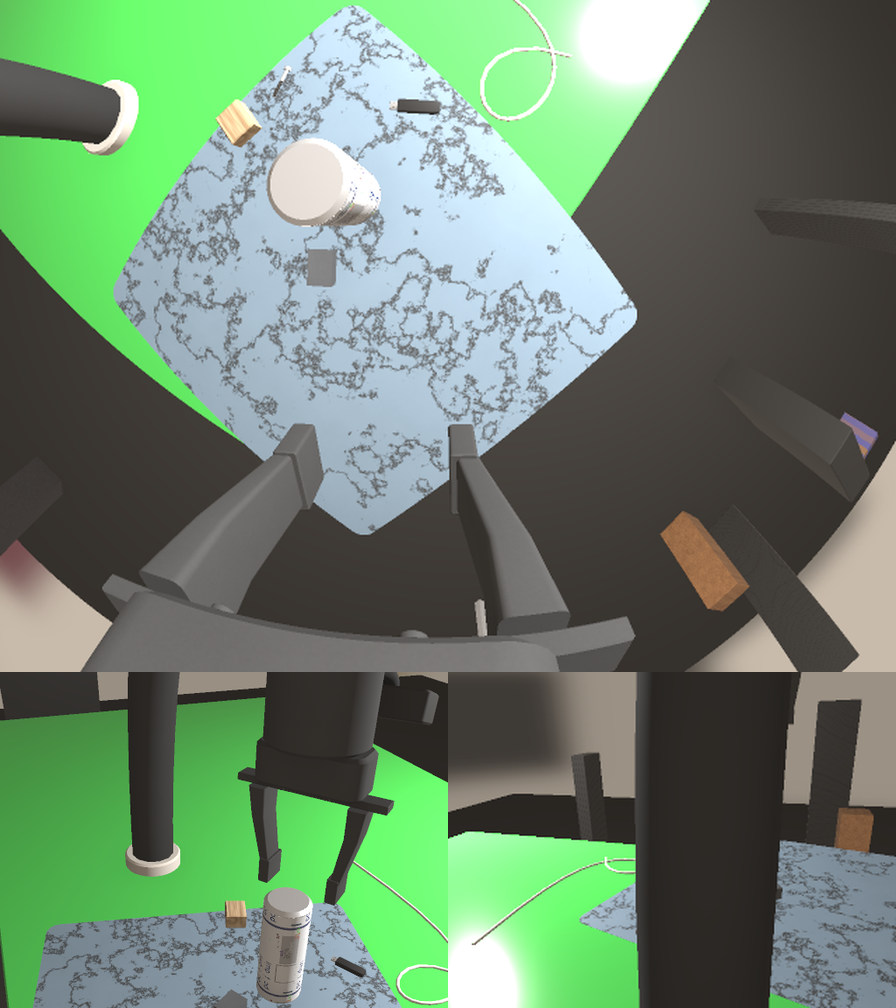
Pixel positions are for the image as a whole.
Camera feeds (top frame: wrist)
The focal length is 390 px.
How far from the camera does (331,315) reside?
35.6 centimetres

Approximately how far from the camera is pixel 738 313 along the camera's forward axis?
132.0 cm

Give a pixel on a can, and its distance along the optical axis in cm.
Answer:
(321, 187), 19.9 cm

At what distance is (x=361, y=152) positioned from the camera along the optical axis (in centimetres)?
31.5

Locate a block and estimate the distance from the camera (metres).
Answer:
(321, 268), 0.327 metres

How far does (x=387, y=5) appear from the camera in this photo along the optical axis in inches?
10.69

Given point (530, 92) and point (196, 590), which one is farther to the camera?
point (530, 92)

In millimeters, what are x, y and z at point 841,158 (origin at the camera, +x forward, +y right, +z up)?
(1110, 2060, 929)

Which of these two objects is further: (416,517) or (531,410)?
(416,517)

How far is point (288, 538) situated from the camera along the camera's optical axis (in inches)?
60.74

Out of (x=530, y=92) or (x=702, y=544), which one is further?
(x=702, y=544)

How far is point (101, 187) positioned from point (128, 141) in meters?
0.066

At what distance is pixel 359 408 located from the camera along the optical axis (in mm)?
384

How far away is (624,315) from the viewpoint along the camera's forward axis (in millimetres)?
368

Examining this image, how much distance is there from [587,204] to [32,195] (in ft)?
4.598

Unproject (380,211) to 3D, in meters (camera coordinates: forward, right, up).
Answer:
(0.331, -0.061, 0.112)

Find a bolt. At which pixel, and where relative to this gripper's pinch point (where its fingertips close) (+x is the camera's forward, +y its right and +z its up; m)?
(286, 70), offset (0.149, -0.129, 0.291)

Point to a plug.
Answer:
(416,106)

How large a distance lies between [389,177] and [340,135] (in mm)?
62

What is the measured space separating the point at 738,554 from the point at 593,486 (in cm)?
104.9

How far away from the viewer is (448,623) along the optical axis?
1772mm
